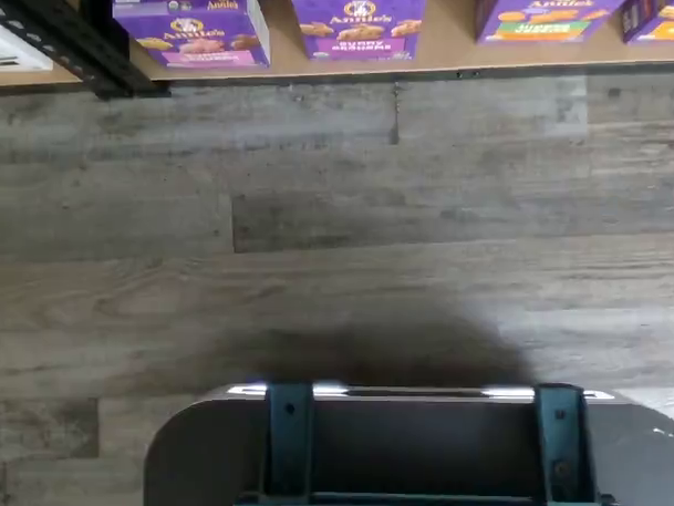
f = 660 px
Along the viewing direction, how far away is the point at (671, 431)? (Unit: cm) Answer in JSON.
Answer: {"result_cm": 57.9}
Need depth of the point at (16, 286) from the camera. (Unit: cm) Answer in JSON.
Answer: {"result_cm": 95.9}
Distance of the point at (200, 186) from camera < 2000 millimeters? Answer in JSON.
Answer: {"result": true}
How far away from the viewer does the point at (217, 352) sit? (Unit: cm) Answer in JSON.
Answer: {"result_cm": 93.8}
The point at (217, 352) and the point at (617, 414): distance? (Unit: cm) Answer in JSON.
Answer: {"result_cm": 54.5}
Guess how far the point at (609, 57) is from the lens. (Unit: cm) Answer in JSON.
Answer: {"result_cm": 87.6}
